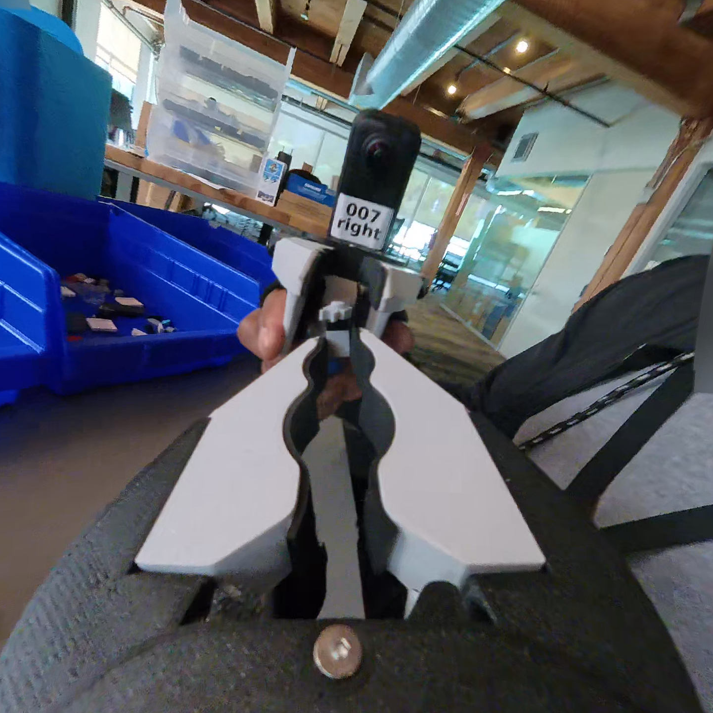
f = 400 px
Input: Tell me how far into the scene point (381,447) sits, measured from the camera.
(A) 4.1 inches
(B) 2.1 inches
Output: (A) 4.1 inches
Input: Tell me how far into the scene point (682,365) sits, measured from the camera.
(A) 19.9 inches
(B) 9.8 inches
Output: (B) 9.8 inches
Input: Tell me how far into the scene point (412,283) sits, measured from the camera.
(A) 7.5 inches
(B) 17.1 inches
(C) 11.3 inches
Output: (A) 7.5 inches
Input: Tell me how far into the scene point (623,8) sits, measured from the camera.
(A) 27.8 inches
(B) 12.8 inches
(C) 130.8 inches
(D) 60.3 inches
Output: (C) 130.8 inches
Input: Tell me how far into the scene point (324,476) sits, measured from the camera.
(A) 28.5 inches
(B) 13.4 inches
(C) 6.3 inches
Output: (B) 13.4 inches
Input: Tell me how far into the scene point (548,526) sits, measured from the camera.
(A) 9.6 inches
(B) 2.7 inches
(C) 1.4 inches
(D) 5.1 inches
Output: (B) 2.7 inches
